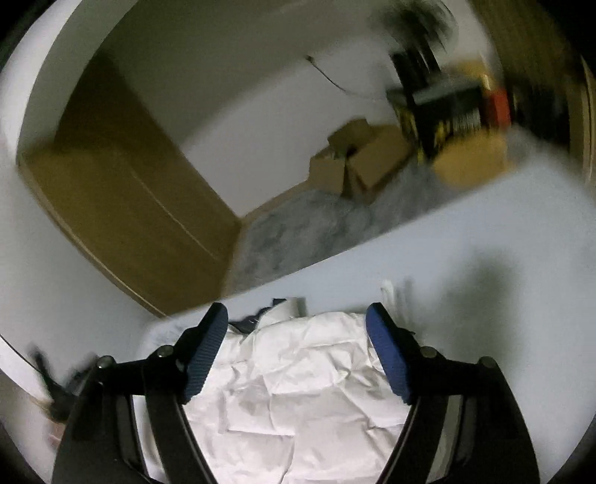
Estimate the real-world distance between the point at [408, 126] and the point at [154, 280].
156.0 cm
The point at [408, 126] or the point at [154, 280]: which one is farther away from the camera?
The point at [408, 126]
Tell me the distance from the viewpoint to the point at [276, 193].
169.1 cm
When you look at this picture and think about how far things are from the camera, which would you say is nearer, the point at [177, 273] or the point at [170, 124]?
The point at [177, 273]
